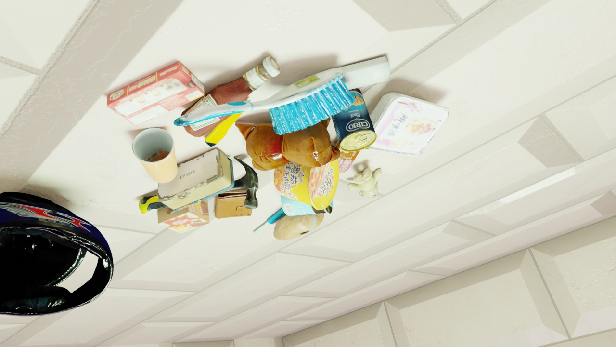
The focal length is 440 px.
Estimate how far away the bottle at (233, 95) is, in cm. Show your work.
Endpoints: (185, 130), (274, 59)
True span: about 20.5 cm
Span in the image = sqrt((274 - 185)^2 + (130 - 59)^2) = 114 px
Depth = focal length * true span / span in the image = 440 * 20.5 / 114 = 79.1 cm
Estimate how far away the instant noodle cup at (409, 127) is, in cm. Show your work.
Endpoints: (370, 116), (448, 116)
True span: about 17.0 cm
Span in the image = 448 - 370 = 78 px
Depth = focal length * true span / span in the image = 440 * 17.0 / 78 = 95.9 cm
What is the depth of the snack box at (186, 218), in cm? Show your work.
Endpoints: (158, 222), (208, 213)
True span: about 13.2 cm
Span in the image = sqrt((208 - 158)^2 + (222 - 213)^2) = 51 px
Depth = focal length * true span / span in the image = 440 * 13.2 / 51 = 113.9 cm
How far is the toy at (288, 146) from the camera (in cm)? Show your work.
Endpoints: (247, 153), (338, 149)
True span: about 18.7 cm
Span in the image = sqrt((338 - 247)^2 + (153 - 149)^2) = 91 px
Depth = focal length * true span / span in the image = 440 * 18.7 / 91 = 90.4 cm
